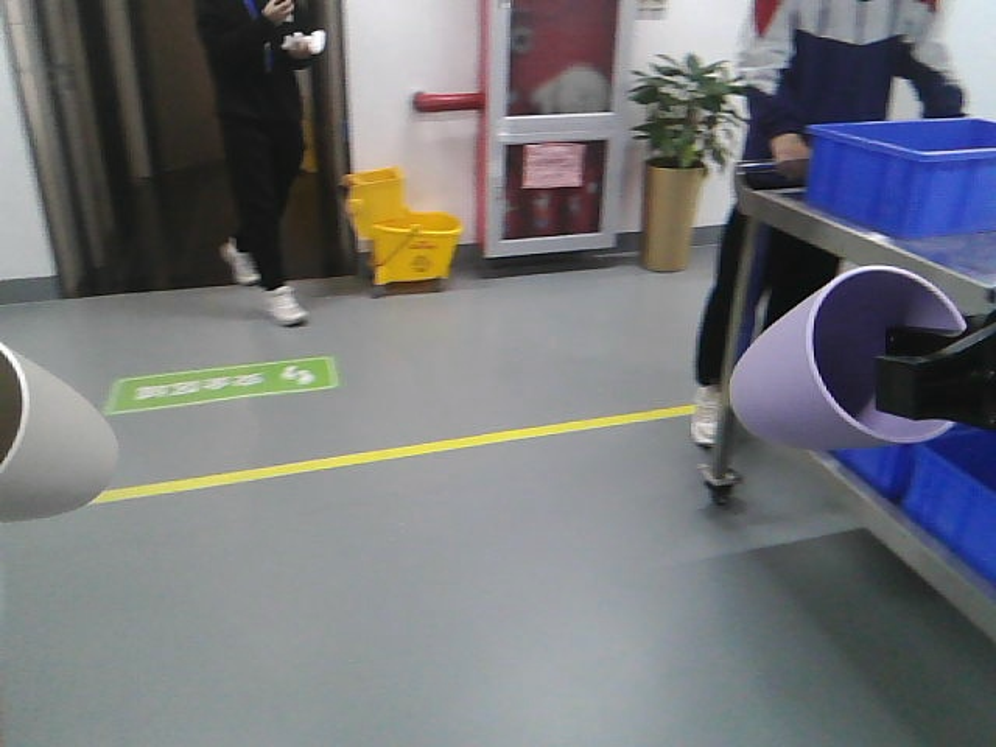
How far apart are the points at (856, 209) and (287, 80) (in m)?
2.494
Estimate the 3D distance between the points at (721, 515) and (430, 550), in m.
0.828
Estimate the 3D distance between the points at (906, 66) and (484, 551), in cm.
168.6
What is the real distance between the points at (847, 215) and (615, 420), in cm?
106.4
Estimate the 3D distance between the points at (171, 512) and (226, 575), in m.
0.413
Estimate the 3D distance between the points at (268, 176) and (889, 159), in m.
2.374
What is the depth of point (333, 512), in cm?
210.4
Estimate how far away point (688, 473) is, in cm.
221.1
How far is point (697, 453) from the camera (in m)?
2.379
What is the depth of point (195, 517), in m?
2.106
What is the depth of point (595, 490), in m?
2.278
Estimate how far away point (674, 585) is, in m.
1.896
